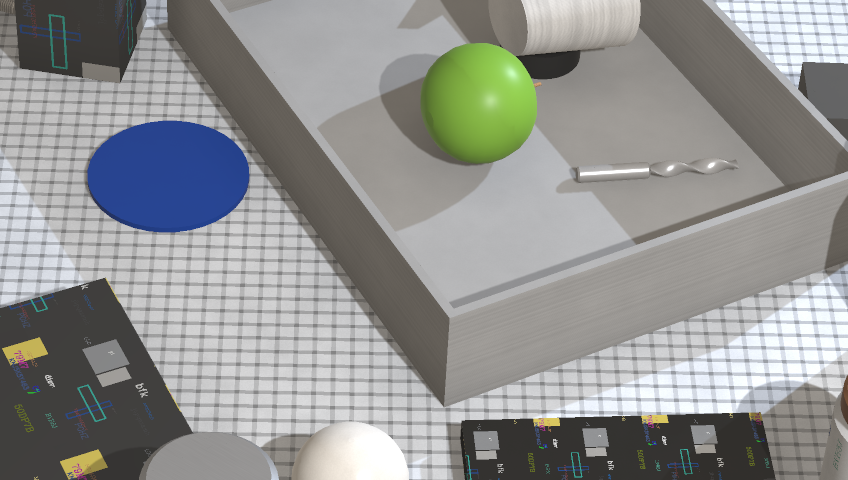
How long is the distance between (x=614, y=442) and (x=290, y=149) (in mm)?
299

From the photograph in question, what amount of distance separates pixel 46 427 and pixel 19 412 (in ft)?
0.065

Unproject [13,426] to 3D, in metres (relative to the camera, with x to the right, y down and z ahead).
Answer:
(-0.232, 0.106, 1.562)

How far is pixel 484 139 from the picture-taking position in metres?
1.760

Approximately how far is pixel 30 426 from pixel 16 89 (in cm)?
35.5

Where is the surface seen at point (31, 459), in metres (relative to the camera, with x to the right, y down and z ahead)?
(-0.220, 0.123, 1.544)

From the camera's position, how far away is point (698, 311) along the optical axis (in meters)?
1.712

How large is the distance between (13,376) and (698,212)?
0.465m

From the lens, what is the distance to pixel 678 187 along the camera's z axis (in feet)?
5.894

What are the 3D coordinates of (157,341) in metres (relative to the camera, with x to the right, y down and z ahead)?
(-0.162, 0.062, 1.679)

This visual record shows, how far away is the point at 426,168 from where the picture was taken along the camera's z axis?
1.800 metres

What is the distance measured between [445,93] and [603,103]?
14.5 cm

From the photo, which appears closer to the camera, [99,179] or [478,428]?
[478,428]

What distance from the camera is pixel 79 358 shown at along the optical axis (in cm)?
160.3

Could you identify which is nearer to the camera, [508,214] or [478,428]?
[478,428]

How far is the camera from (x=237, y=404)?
1643 millimetres

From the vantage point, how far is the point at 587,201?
1.783m

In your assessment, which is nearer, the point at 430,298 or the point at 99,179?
the point at 430,298

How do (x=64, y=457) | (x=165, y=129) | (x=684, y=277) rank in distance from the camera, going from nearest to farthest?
1. (x=64, y=457)
2. (x=684, y=277)
3. (x=165, y=129)

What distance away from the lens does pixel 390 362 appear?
1.674m

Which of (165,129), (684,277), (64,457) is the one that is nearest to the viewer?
(64,457)

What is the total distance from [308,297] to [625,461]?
9.39 inches

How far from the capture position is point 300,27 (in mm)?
1903
